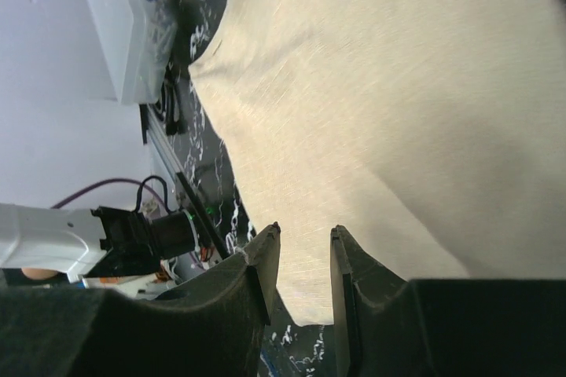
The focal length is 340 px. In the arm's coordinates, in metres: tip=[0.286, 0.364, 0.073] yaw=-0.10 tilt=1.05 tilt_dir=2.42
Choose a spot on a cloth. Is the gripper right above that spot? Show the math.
Cloth: pixel (427, 122)
Where the gripper would land: (389, 204)
Error right in the image ≈ 0.019 m
Error up in the image ≈ 0.045 m
Image right, in the arm's axes = (cos(yaw), sin(yaw)) = (cos(-0.10), sin(-0.10)) = (0.995, -0.100)
Image up, in the arm's axes = (-sin(yaw), cos(yaw)) = (0.100, 0.995)
Move = error right · image right + error up · image up = 0.019 · (0.995, -0.100) + 0.045 · (0.100, 0.995) = (0.023, 0.043) m
Goal = tip + move = (0.286, 0.364) + (0.023, 0.043) = (0.309, 0.407) m
Distance to move = √(0.023² + 0.043²) = 0.049 m
Lined up (within 0.02 m)? 0.049 ≥ 0.02, so no
